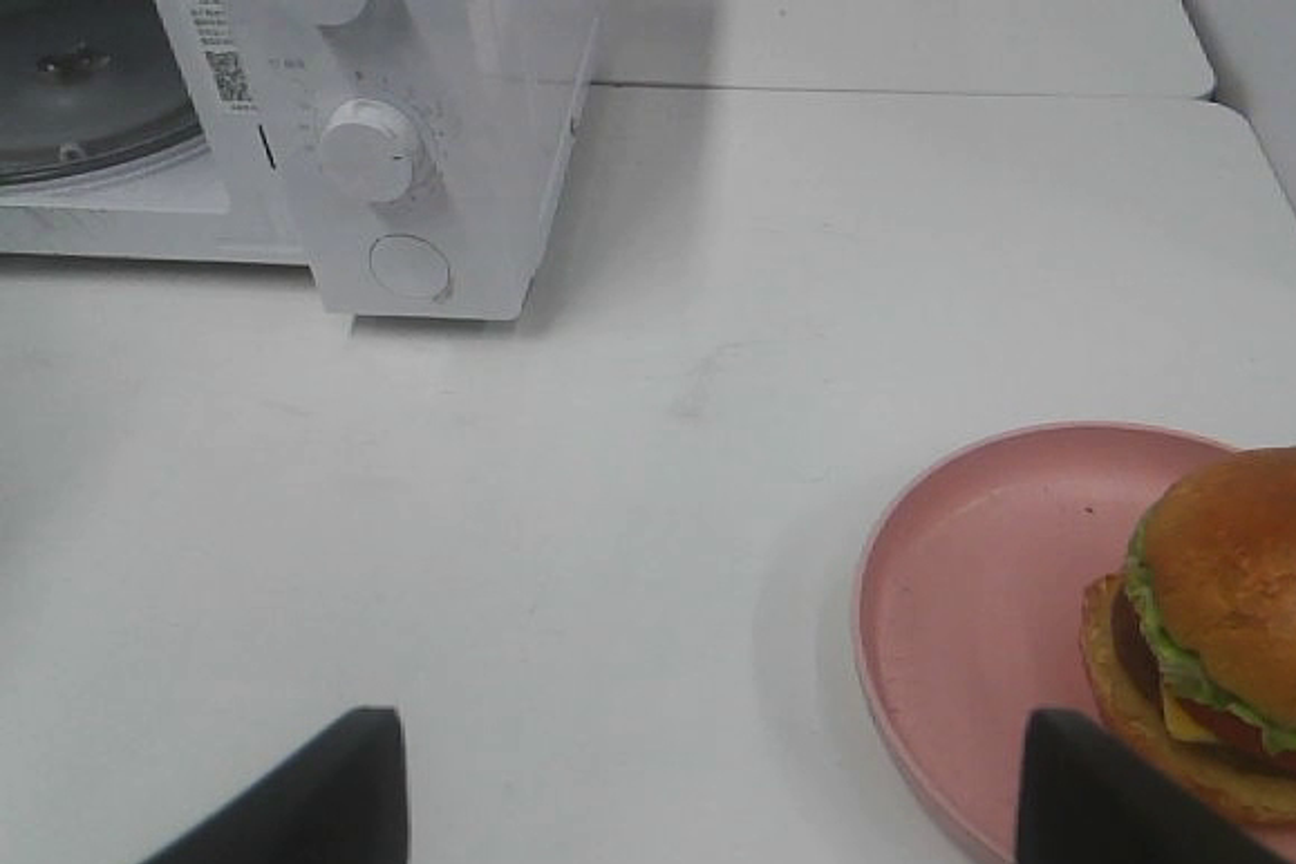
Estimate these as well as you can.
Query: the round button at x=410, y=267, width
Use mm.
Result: 36 millimetres
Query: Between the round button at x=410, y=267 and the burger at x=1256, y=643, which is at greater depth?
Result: the round button
